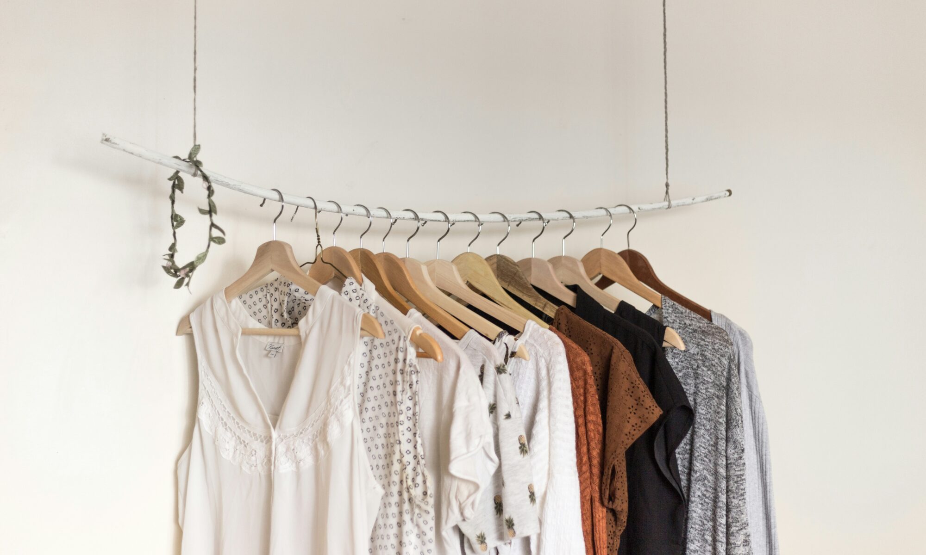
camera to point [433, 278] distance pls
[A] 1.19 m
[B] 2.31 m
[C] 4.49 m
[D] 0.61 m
[B]

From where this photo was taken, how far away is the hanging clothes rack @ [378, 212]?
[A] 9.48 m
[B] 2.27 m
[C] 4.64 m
[B]

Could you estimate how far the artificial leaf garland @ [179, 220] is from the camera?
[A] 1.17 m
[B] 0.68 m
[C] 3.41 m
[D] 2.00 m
[D]

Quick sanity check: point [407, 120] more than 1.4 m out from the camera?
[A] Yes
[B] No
[A]

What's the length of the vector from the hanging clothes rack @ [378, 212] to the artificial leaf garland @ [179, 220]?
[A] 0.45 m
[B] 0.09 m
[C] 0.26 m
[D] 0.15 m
[A]

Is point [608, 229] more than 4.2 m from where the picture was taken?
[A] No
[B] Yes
[A]

